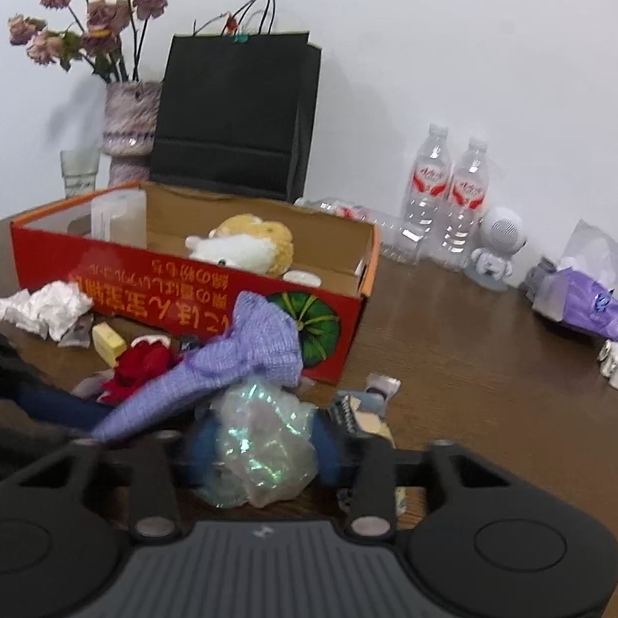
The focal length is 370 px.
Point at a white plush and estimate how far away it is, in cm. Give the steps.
Position in the image: (237, 251)
Opposite edges: (185, 240), (273, 258)
Apparent span = sqrt((273 - 185)^2 + (258 - 240)^2) = 90 px
True span ≈ 8.8 cm
Distance from the camera = focal length * true span / apparent span = 370 * 8.8 / 90 = 36.2 cm
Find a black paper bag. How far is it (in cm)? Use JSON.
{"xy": [237, 110], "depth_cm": 50.1}
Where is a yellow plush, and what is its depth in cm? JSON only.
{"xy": [242, 224], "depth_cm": 39.9}
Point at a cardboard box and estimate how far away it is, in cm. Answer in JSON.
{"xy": [157, 286], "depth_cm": 26.1}
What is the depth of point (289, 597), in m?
0.041
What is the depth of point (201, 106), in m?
0.515
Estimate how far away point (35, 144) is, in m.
0.801
